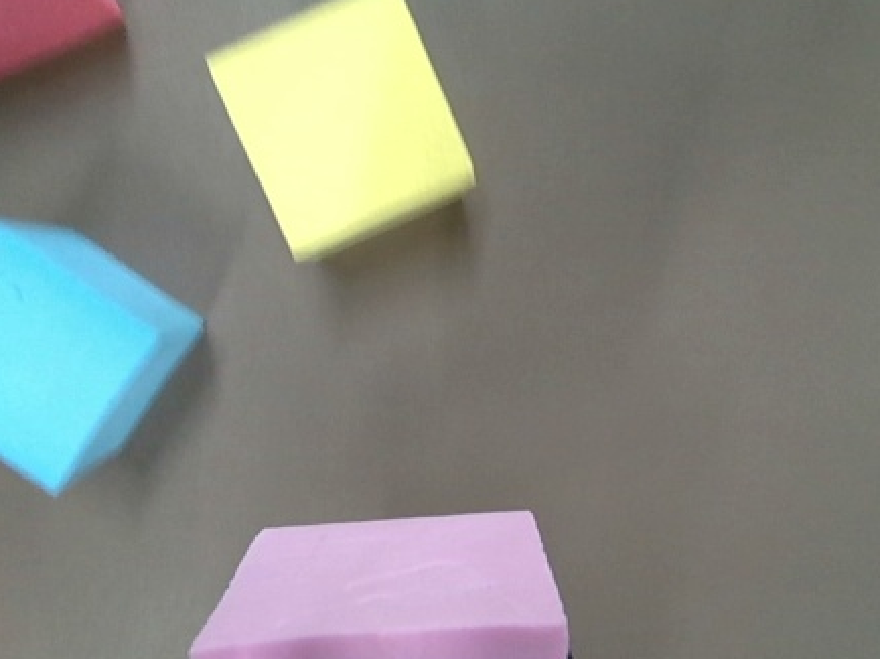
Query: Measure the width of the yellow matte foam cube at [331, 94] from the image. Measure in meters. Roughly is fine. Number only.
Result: 0.06
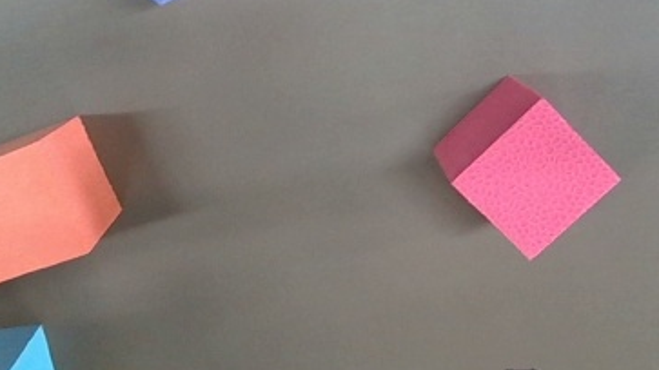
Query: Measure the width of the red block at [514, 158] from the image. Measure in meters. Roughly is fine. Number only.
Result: 0.08
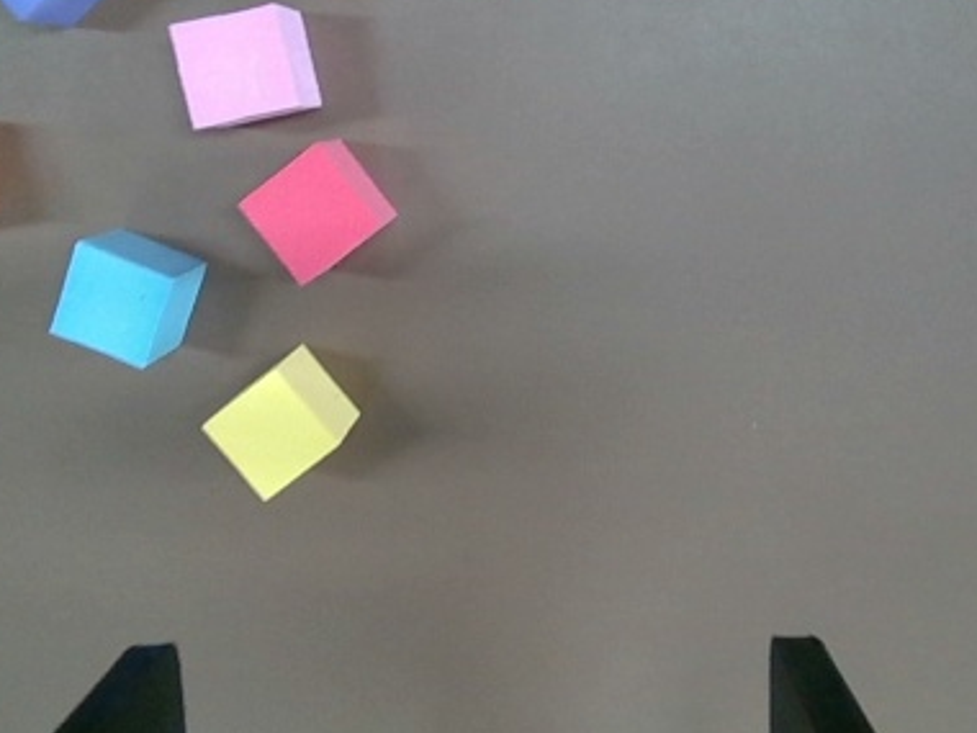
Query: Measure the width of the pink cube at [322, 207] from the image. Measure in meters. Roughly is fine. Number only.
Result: 0.07
